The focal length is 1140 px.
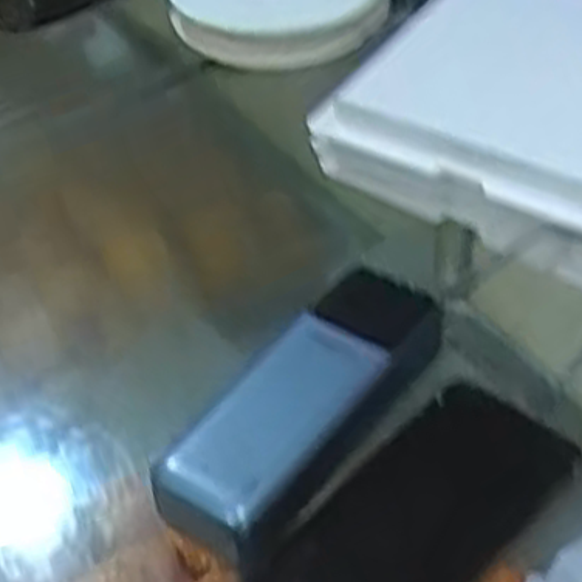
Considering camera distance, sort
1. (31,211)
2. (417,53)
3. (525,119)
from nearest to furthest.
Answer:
(417,53) → (525,119) → (31,211)

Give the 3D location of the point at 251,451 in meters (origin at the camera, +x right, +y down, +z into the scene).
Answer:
(-0.016, 0.067, 0.469)

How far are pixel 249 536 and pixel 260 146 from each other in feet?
1.535

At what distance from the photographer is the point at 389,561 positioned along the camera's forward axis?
1.510 ft

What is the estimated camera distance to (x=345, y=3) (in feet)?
2.557

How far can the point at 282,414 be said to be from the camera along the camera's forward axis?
0.480 metres

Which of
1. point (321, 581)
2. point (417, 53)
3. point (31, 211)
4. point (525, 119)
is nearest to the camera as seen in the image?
point (321, 581)

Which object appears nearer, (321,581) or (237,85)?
(321,581)

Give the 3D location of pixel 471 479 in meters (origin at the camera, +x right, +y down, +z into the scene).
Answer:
(0.078, 0.081, 0.487)

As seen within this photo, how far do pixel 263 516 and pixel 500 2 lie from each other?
399 millimetres

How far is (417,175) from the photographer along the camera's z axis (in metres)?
0.618

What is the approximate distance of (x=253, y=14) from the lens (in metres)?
0.794

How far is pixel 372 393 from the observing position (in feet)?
1.625

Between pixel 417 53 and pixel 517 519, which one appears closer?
pixel 517 519

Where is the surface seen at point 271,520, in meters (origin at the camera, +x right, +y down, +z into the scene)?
(-0.008, 0.094, 0.460)

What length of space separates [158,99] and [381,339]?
30.4 cm

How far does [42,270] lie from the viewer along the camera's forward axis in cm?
91.6

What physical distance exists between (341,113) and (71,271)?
369 mm

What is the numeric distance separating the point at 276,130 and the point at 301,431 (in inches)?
16.57

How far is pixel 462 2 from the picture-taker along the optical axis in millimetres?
698

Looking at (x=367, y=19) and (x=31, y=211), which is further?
(x=31, y=211)

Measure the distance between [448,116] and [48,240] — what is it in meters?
0.341

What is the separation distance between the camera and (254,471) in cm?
46.2
